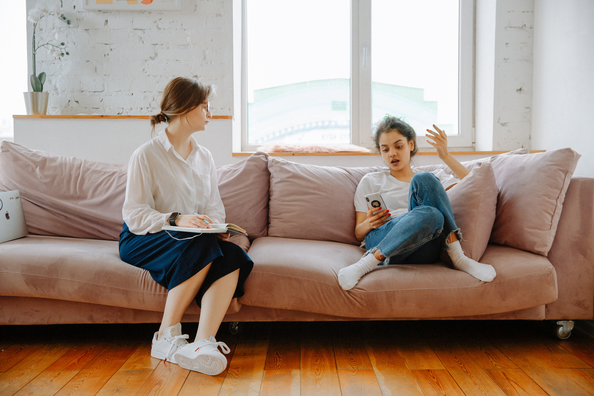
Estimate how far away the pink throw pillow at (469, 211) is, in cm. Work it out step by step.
Endpoints: (488, 163), (475, 260)
Actual span: about 39.8 cm
Span in pixels = sqrt((488 - 475)^2 + (260 - 163)^2) = 98 px
Focal length: about 400 px
Distance from the camera = focal length * actual span / span in pixels = 400 * 39.8 / 98 = 162.4 cm
